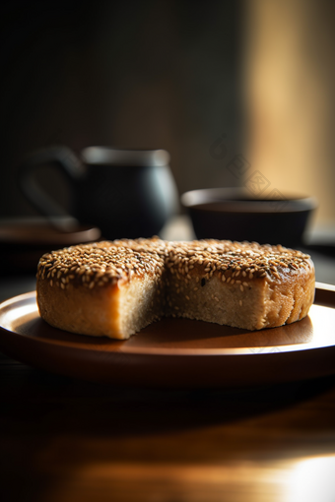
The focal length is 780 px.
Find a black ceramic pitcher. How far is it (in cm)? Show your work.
Pixel: (107, 188)
Endpoints: (19, 174), (176, 200)
Size in the image = sqrt((176 - 19)^2 + (200 - 174)^2) = 159 px
Actual size: about 12.9 cm
Depth = focal length * actual size / size in the image = 780 * 12.9 / 159 = 63.3 cm
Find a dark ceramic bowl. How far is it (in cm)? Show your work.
Pixel: (248, 216)
Endpoints: (183, 206), (306, 221)
Size in the image = sqrt((306 - 183)^2 + (221 - 206)^2) = 124 px
Actual size: about 9.2 cm
Depth = focal length * actual size / size in the image = 780 * 9.2 / 124 = 57.9 cm
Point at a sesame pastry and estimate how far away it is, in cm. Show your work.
Pixel: (171, 284)
Endpoints: (37, 288), (313, 282)
Size in the image = sqrt((313 - 37)^2 + (288 - 282)^2) = 276 px
Actual size: about 16.0 cm
Depth = focal length * actual size / size in the image = 780 * 16.0 / 276 = 45.2 cm
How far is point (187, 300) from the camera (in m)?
0.471
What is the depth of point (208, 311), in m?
0.461
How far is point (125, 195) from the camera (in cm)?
61.9
